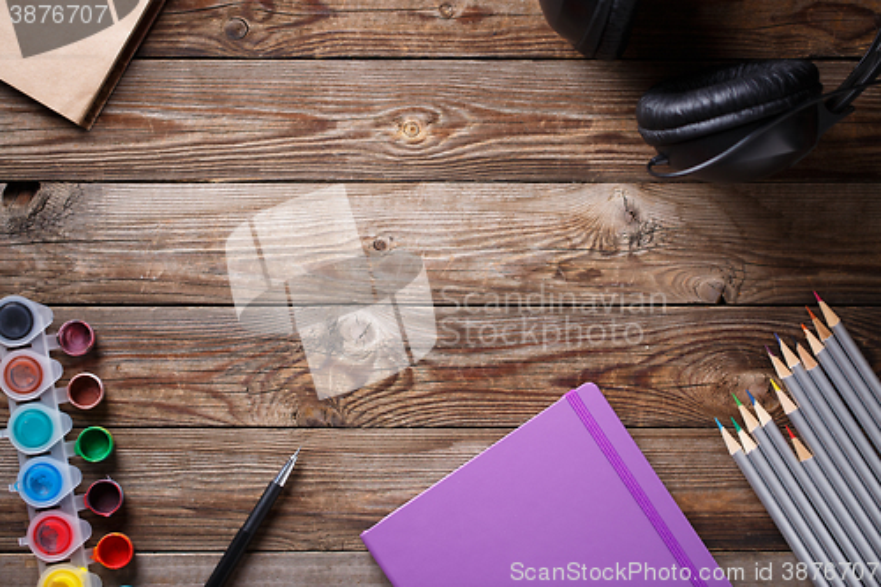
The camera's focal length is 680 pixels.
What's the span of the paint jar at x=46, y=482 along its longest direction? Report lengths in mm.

Somewhere around 35 mm.

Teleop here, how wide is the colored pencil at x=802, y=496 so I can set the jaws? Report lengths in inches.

Roughly 0.3 in.

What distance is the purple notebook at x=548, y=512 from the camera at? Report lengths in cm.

Maybe 32.4 cm.

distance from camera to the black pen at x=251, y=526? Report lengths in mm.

About 322 mm from the camera.

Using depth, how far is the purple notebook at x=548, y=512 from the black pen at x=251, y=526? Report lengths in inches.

5.6 in

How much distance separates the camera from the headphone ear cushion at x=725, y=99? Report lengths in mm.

Approximately 284 mm.

